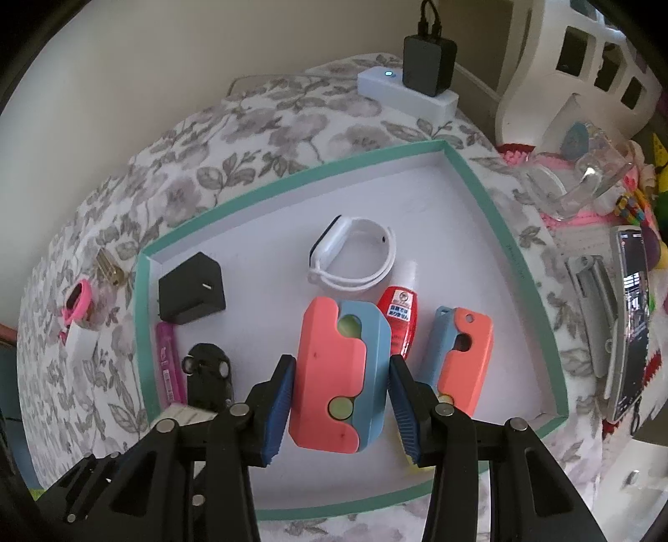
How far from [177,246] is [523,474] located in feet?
0.885

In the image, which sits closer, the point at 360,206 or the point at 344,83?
the point at 360,206

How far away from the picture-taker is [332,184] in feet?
0.641

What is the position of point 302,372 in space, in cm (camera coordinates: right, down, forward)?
(-1.6, 3.4, 10.7)

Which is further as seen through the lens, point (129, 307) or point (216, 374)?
point (129, 307)

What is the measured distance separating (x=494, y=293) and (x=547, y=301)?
53mm

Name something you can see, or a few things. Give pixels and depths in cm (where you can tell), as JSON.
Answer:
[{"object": "black adapter", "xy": [425, 70]}, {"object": "white wristband", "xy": [355, 254], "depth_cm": 18.3}, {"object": "clear container", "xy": [585, 183]}, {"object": "phone", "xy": [630, 325]}, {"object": "red bottle", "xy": [398, 323], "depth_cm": 14.5}]

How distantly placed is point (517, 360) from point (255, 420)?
168mm

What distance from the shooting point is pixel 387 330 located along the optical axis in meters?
0.116

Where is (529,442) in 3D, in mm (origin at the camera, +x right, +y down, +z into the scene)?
(59, 46, 53)

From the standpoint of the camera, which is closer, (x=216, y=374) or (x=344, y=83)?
(x=216, y=374)

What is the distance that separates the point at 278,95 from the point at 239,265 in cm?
26.1

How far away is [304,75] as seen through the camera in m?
0.280

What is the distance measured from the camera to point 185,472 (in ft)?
0.180

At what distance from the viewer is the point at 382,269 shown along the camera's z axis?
0.512ft

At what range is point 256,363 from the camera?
0.171m

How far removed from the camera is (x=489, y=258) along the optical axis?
0.168 m

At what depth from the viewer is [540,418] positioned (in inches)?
4.91
